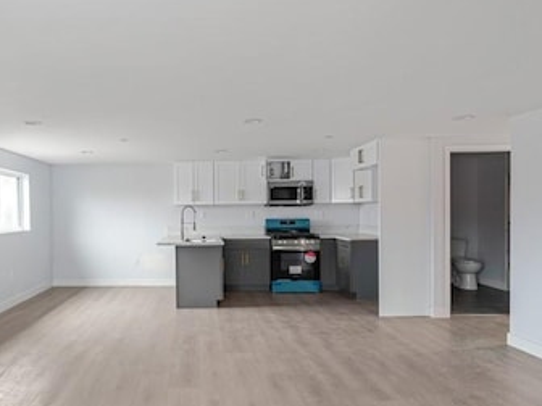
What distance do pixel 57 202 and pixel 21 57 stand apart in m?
5.83

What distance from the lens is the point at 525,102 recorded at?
13.7 feet

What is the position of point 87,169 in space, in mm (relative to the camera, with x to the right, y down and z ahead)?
(-3344, -600, 7638)

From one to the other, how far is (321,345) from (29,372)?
9.08 ft

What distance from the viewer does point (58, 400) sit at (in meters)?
2.93

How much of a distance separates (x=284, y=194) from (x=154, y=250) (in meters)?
2.53

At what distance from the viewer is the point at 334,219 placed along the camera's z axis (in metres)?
8.27

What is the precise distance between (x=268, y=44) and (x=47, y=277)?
6568 mm

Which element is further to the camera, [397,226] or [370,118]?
[397,226]

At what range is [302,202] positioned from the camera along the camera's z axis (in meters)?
7.78

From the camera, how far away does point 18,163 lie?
6230 millimetres

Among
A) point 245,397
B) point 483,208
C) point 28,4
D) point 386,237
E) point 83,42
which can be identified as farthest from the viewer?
point 483,208

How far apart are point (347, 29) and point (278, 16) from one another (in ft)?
1.32

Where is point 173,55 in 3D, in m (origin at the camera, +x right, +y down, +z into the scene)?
(-0.56, -0.83, 2.48)

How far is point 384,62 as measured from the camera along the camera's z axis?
2.87 m

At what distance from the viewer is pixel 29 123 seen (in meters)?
4.01

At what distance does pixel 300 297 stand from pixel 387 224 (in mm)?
1995

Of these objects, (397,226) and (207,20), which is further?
(397,226)

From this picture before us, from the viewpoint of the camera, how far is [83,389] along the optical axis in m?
3.15

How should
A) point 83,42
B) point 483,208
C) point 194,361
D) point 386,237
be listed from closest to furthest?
point 83,42
point 194,361
point 386,237
point 483,208

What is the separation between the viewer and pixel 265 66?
2.79 metres

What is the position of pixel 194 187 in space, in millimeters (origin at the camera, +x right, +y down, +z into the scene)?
(-1369, -258, 7588)

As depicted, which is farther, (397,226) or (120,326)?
(397,226)
